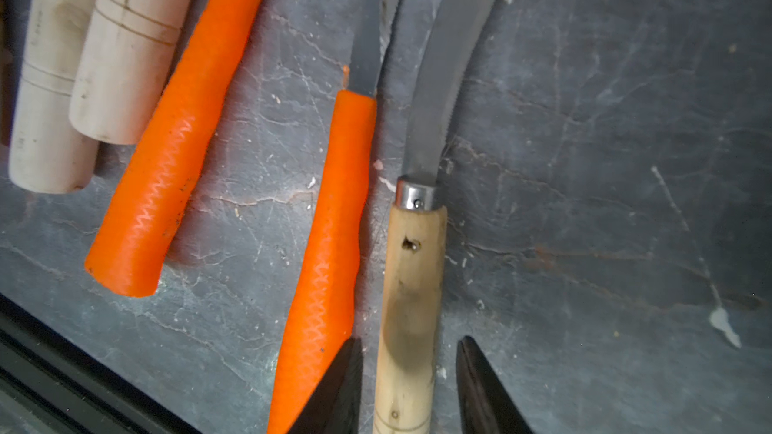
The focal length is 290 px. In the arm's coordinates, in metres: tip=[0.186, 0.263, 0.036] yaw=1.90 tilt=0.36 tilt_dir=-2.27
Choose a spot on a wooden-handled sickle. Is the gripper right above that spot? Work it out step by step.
Wooden-handled sickle: at (413, 253)
Where the gripper would land: (416, 337)
Gap right in the image ≈ -0.002 m
Gap up in the image ≈ 0.029 m
Image right, in the arm's axes = (cos(yaw), sin(yaw)) = (cos(1.90), sin(1.90)) = (-0.323, 0.946)
Image up, in the arm's axes = (-sin(yaw), cos(yaw)) = (-0.946, -0.323)
Move = gap right × image right + gap up × image up = -0.002 × (-0.323, 0.946) + 0.029 × (-0.946, -0.323) = (-0.027, -0.011) m
Goal = tip + move = (0.186, 0.263) + (-0.027, -0.011) = (0.159, 0.252) m
Length of the move = √((-0.027)² + (-0.011)²) = 0.029 m
Lined up (within 0.02 m)? 0.029 ≥ 0.02, so no
